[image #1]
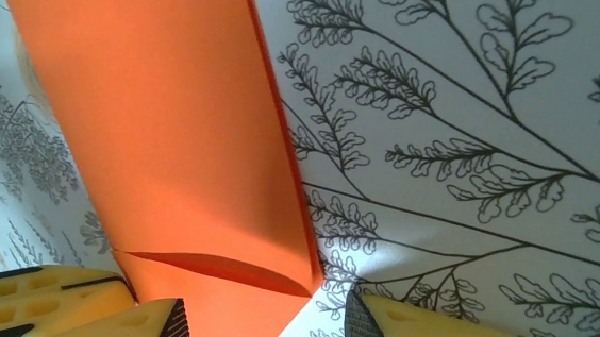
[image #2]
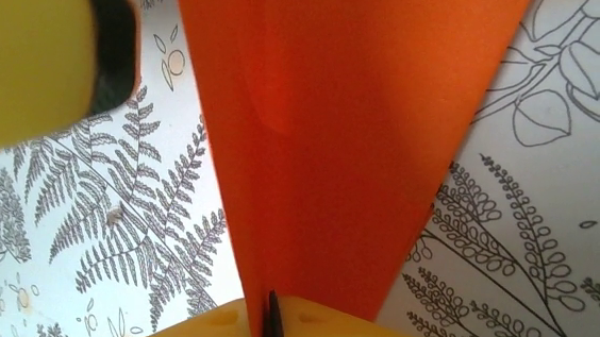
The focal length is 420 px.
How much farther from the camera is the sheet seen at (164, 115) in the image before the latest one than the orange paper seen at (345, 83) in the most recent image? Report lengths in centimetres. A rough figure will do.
2 cm.

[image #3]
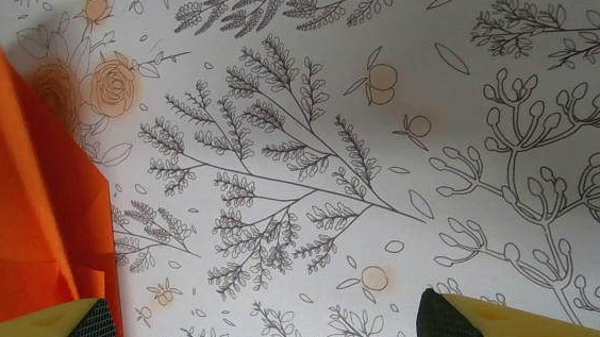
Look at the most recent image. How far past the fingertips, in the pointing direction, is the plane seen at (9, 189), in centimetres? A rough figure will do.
11 cm.

